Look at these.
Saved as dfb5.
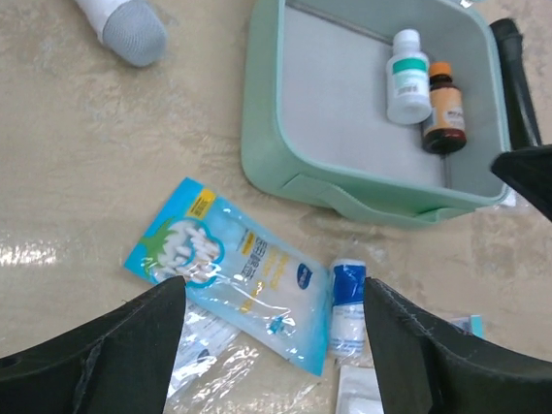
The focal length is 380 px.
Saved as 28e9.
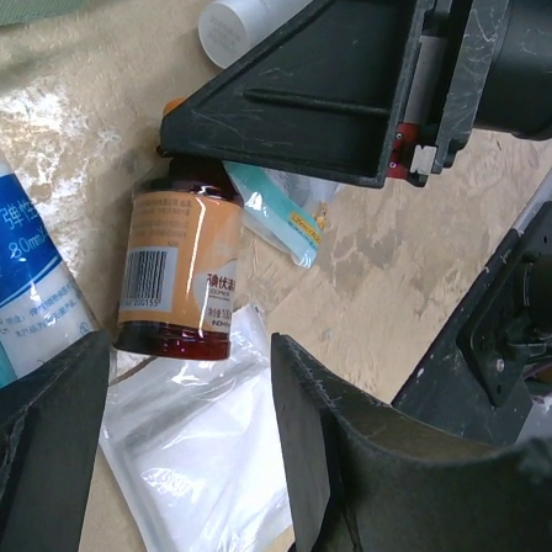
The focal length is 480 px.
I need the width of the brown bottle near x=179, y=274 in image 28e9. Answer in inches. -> ~1.6 inches
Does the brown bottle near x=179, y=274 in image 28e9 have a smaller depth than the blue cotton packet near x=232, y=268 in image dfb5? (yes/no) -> yes
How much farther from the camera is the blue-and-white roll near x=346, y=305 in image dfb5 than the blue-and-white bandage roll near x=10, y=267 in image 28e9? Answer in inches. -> 7.0 inches
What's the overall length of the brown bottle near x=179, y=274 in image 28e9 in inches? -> ~2.9 inches
